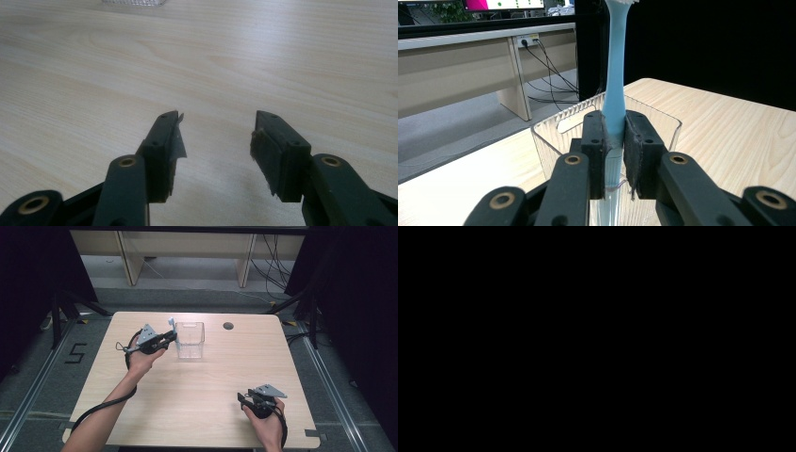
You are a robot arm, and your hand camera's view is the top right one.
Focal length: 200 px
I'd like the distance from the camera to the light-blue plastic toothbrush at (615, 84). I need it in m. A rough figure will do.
0.10 metres

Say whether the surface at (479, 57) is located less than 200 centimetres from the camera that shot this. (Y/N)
Y

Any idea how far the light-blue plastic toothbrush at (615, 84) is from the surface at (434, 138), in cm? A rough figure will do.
194 centimetres

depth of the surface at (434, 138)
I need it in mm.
1555 millimetres

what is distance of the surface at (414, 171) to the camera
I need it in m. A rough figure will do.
1.26 metres

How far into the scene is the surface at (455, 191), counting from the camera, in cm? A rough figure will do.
26 centimetres

